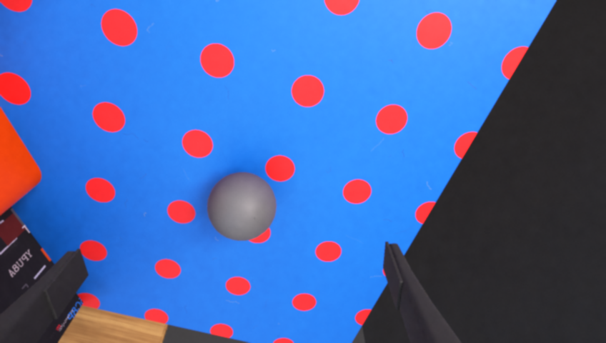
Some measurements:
[request] State the distance between the gripper fingertips and the ball at column 241, row 206. I need it in cm. Reply in plain English.
[reply] From the end effector fingertips to the ball at column 241, row 206 it is 6.9 cm.
[request] How should I move, left or right, to get my gripper in line with the spot at column 216, row 13? Reply in plain English.
[reply] To bring the tool in line with the spot at column 216, row 13, nudge it left.
[request] Shift needed to aim at the spot at column 537, row 269, excluding any forward motion? I need it in cm. Reply in plain English.
[reply] Relative to where the gripper currently aims, the spot at column 537, row 269 lies 28.4 cm right and 19.0 cm down.
[request] How far does the spot at column 359, row 53 sit from the gripper fingertips? I need it in cm. Reply in plain English.
[reply] The separation between the fingertips and the spot at column 359, row 53 measures 12.7 cm.
[request] if the hand moves 20 cm straight ahead, does it still fall short of the spot at column 216, row 13
Answer yes or no.
[reply] No
[request] What is the forward (approach-axis) distance from the jaw tips to the spot at column 537, row 269? I need it in cm. Reply in plain English.
[reply] The axial distance from the jaws to the spot at column 537, row 269 is 21.6 cm.
